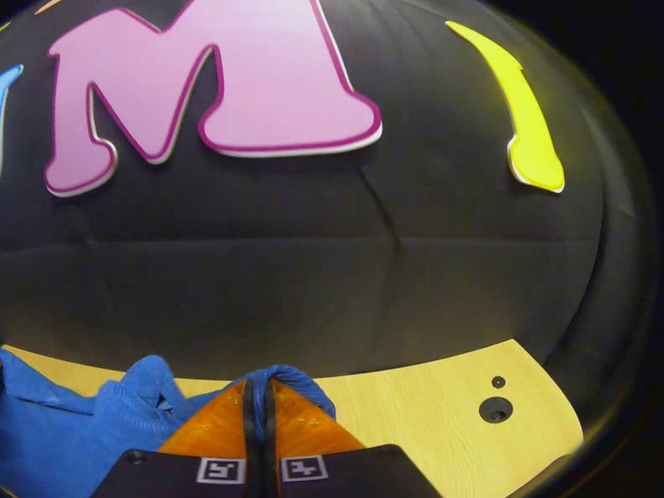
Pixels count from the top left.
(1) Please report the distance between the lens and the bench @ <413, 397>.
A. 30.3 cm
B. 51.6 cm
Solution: A
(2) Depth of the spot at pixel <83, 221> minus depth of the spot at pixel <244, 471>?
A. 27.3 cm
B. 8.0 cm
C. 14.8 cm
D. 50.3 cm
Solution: C
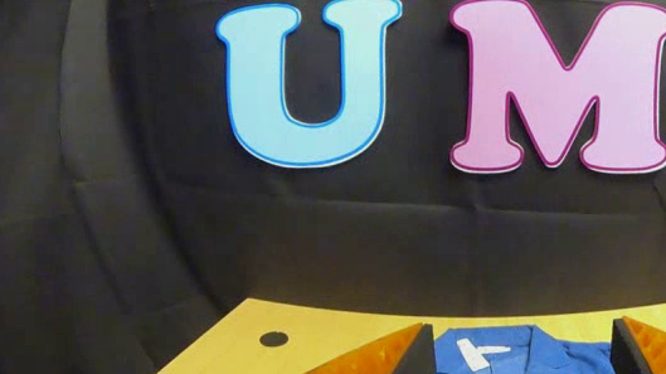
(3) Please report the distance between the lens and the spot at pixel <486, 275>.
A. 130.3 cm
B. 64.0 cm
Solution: B
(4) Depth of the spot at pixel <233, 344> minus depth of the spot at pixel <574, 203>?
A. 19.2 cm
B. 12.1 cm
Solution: A
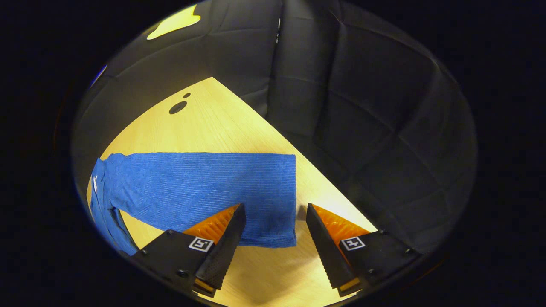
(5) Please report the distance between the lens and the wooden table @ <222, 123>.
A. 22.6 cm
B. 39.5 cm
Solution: A
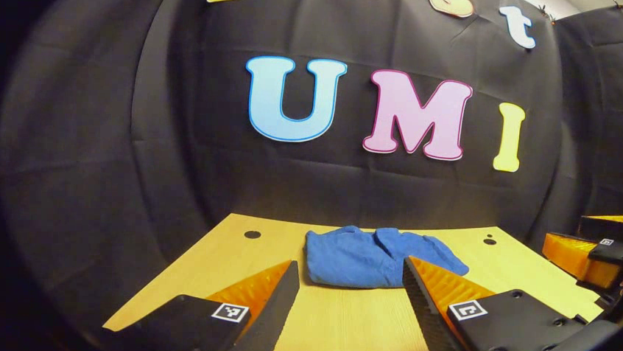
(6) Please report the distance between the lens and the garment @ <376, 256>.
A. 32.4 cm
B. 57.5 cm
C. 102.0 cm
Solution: B
